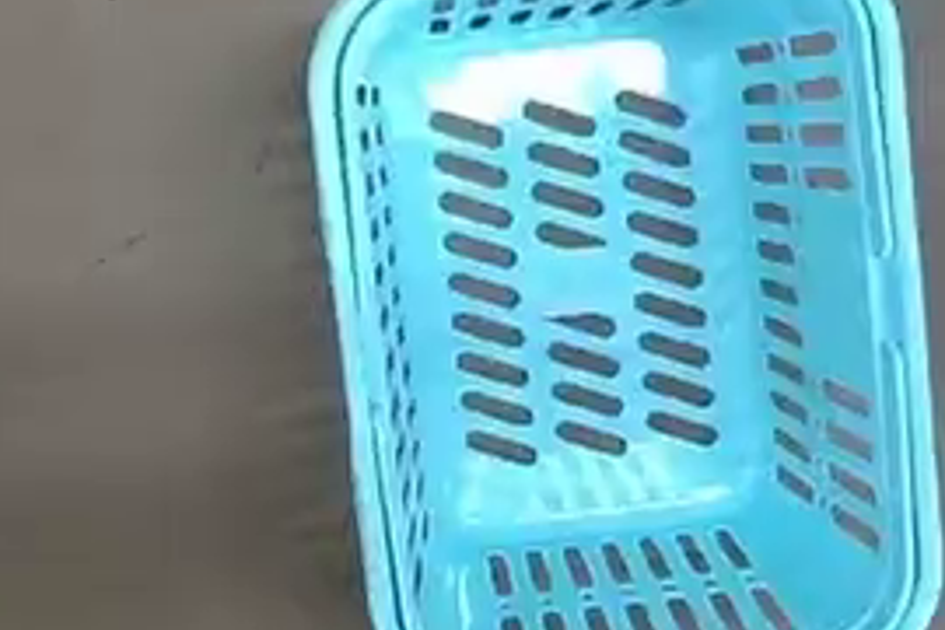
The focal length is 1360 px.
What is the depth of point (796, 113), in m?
0.519
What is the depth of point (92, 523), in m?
0.626
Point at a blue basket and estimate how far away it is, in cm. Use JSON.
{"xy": [617, 369], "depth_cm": 61.2}
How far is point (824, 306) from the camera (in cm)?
51.6
